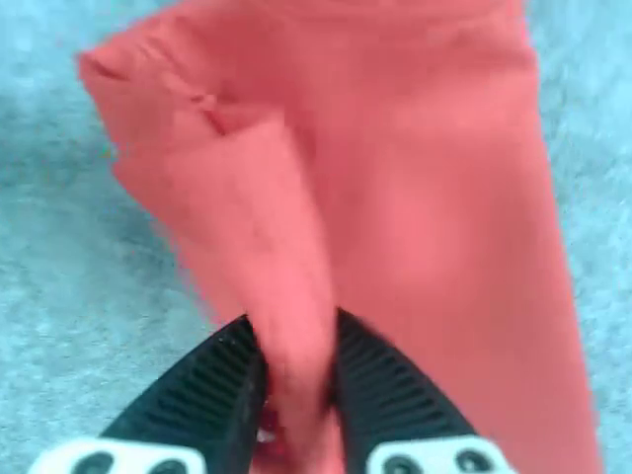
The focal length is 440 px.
**Question:** Looking at this photo, what's the depth of the red shirt near <395, 197>?
**Answer:** ~14.8 centimetres

**Question:** Would you say the point at <43, 54> sits under 6.1 centimetres away from the camera? Yes or no?
**Answer:** no

**Question:** Need depth of the point at <198, 327> from the camera.
**Answer:** ~16.7 centimetres

**Question:** Depth to the point at <610, 319>, please.
**Answer:** ~18.1 centimetres

